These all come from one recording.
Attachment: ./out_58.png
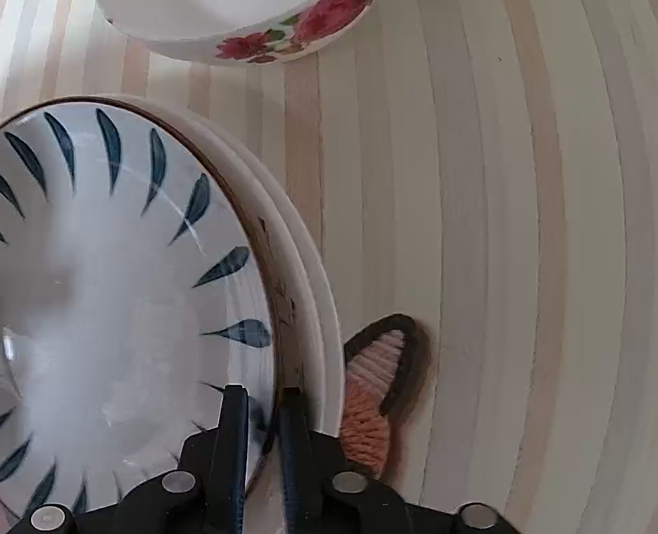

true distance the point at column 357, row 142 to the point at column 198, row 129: 5.9 centimetres
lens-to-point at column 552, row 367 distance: 14.0 centimetres
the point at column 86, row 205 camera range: 13.6 centimetres
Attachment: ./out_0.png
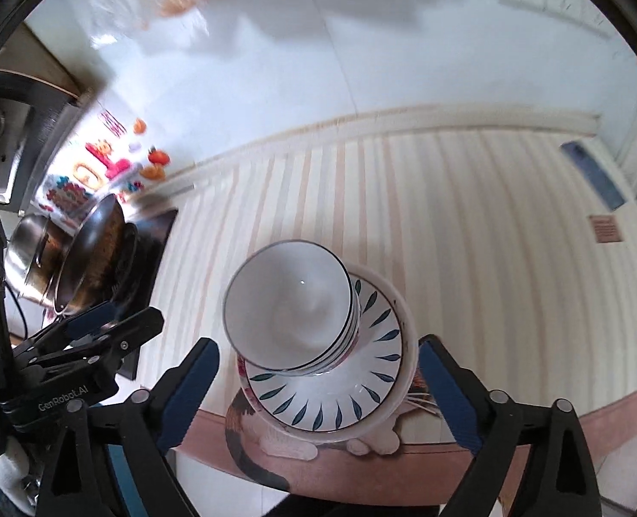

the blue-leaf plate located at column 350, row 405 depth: 22.9 centimetres
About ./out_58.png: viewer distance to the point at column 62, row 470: 13.8 centimetres
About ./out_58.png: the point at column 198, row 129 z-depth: 12.3 centimetres
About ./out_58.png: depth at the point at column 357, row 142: 15.2 centimetres
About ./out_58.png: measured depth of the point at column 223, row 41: 10.4 centimetres
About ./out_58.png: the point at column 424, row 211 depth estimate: 14.8 centimetres
